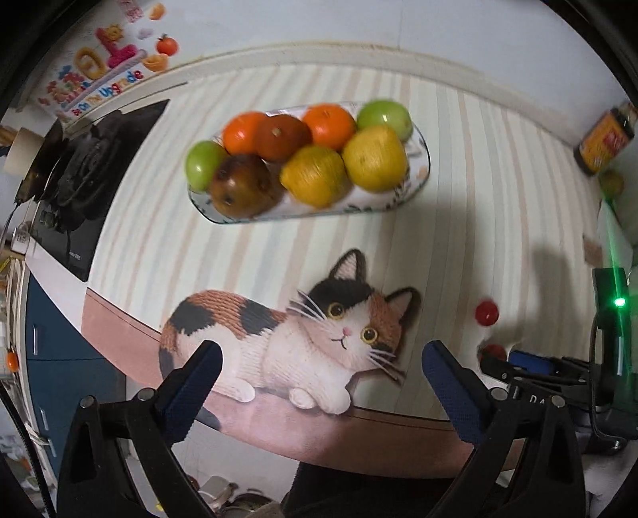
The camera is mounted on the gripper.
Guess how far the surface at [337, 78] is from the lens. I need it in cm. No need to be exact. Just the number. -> 30
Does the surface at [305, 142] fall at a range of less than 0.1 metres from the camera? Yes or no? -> No.
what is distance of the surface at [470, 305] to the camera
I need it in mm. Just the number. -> 216
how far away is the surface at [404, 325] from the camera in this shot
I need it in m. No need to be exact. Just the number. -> 0.22
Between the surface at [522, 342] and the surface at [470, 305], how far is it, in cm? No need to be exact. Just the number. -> 9
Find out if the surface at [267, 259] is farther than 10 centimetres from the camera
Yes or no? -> Yes.
